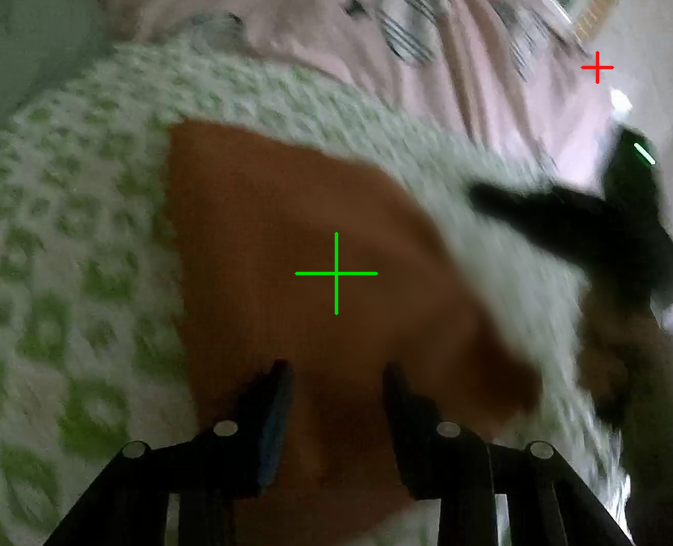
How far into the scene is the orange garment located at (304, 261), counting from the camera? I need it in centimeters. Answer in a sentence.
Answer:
It's 21.6 cm away.
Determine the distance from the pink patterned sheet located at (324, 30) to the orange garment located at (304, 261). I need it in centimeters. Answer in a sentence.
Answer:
My estimate is 40.9 cm.
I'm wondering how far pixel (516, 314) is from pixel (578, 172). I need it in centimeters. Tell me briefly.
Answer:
79.1 cm or so.
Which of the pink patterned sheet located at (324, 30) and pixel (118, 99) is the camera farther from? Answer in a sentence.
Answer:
The pink patterned sheet located at (324, 30) is further.
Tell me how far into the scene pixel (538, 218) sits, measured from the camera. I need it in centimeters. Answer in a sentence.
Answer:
It's about 19.1 cm away.
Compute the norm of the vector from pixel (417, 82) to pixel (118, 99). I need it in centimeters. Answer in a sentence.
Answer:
The distance is about 48.2 cm.
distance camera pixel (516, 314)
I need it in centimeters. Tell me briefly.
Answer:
33.5 cm, roughly.
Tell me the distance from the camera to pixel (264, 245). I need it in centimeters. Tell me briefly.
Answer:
About 21.0 cm.
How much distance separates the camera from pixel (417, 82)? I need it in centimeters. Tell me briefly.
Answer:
49.3 cm.
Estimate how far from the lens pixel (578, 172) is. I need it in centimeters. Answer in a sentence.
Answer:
I'd estimate 75.7 cm.
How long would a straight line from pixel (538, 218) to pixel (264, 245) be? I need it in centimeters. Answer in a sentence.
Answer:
I'd say 19.3 cm.
